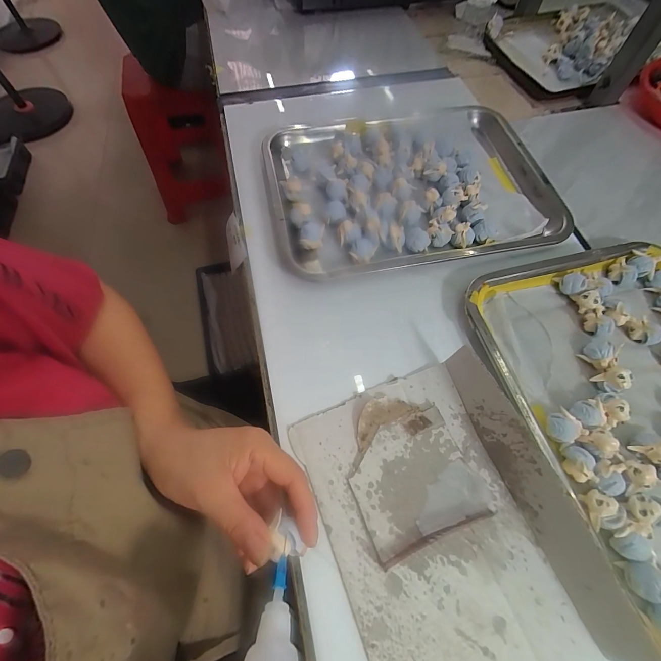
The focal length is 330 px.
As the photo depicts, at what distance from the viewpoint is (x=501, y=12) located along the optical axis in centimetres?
62.6

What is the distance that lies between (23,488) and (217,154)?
1.548 meters

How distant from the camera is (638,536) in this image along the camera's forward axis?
25.1cm

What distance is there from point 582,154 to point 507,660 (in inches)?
24.94

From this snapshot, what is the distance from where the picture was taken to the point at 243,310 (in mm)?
1173

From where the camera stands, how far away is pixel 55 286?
254mm

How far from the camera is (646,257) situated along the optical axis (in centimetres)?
36.9

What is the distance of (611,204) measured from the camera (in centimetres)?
44.3

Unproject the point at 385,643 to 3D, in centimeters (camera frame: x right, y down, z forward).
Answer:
(4.0, 22.5, 23.4)

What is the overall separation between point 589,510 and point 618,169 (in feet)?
1.615

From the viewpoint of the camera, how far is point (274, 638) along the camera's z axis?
16.0 centimetres

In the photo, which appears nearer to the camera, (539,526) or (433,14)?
(539,526)

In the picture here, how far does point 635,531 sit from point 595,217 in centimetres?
37.0

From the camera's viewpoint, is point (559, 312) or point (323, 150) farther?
point (323, 150)

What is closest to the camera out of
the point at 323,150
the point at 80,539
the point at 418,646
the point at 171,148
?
the point at 80,539

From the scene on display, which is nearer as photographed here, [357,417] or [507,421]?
[507,421]

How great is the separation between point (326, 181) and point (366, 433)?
308 mm

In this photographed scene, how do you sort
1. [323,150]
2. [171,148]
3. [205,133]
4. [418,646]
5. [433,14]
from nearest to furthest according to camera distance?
[418,646] → [323,150] → [433,14] → [205,133] → [171,148]

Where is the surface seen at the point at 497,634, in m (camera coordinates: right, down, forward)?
(0.121, 0.221, 0.238)

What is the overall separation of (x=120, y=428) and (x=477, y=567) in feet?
0.938

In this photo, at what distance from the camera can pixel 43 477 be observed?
17.1 centimetres

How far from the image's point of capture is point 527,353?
0.338 metres

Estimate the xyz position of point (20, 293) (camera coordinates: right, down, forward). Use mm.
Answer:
(-203, -24, 214)
